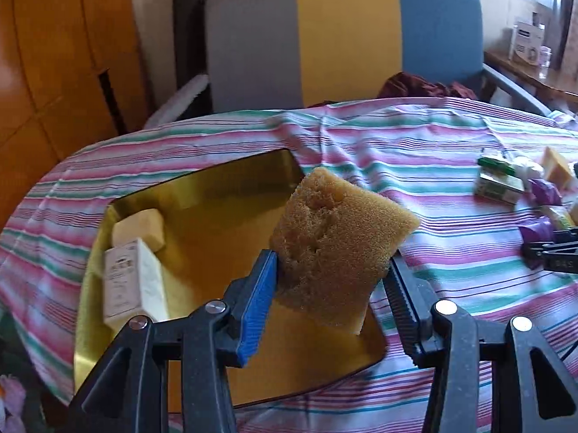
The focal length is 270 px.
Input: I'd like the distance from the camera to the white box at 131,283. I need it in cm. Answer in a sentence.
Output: Looking through the camera, the white box at 131,283 is about 19.0 centimeters away.
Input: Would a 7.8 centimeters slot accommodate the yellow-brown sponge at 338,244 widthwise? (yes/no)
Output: Yes
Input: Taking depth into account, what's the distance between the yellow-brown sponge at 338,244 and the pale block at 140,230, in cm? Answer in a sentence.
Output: The direct distance between the yellow-brown sponge at 338,244 and the pale block at 140,230 works out to 28.3 centimeters.
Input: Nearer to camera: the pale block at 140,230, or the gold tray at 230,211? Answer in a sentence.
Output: Out of the pale block at 140,230 and the gold tray at 230,211, closest to the camera is the pale block.
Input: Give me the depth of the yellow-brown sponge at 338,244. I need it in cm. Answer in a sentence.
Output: The depth of the yellow-brown sponge at 338,244 is 10.6 centimeters.
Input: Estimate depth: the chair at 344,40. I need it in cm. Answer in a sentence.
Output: In this image, the depth of the chair at 344,40 is roughly 87.7 centimeters.
